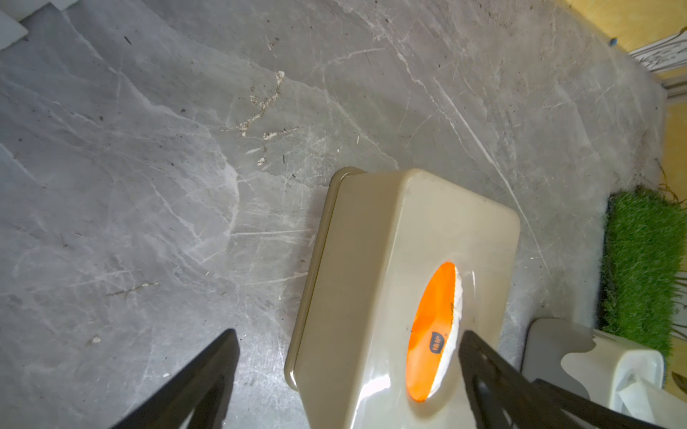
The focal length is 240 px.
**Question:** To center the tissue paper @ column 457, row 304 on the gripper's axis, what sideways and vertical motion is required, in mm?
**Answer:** 83 millimeters right, 51 millimeters down.

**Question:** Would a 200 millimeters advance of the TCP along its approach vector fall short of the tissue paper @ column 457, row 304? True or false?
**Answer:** False.

